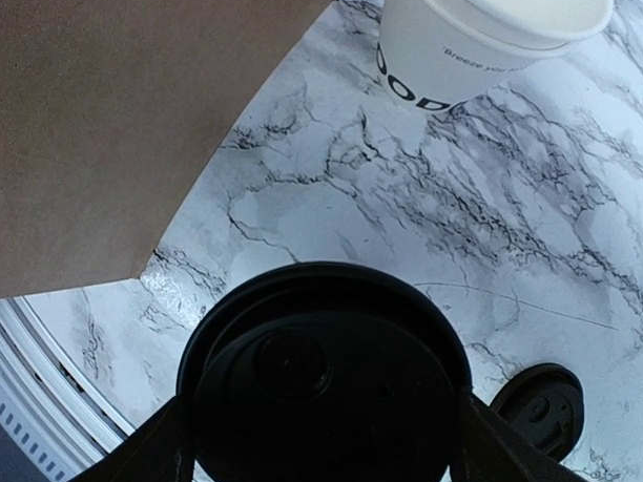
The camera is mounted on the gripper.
Between pixel (97, 123) and pixel (215, 226), what's closest to the camera? Answer: Pixel (97, 123).
In terms of depth, which comes first from the camera: pixel (243, 371) or pixel (370, 53)? Answer: Pixel (243, 371).
What's the straight distance from pixel (537, 364) over to pixel (370, 53)? No need to be exact. Answer: 24cm.
What distance separates pixel (480, 409) from pixel (215, 226)? No need to be exact. Answer: 17cm.
Could you work out the distance between pixel (243, 371) and pixel (97, 123)? No need to be exact. Answer: 9cm.
